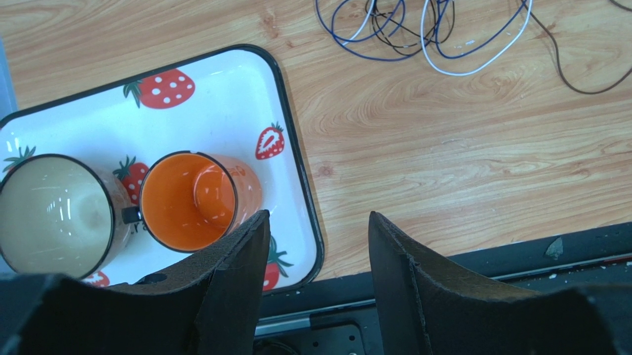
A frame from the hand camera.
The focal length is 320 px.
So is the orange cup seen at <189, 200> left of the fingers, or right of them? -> left
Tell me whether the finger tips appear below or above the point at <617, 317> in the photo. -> above
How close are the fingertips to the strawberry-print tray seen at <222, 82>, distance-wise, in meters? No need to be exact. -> 0.26 meters
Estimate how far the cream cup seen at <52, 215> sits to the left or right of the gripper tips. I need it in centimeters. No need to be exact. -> 29 centimeters left
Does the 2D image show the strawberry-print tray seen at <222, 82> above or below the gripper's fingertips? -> above
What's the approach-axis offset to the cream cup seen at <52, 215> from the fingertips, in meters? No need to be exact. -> 0.11 meters
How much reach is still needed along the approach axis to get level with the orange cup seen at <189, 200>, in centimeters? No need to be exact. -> 12 centimeters
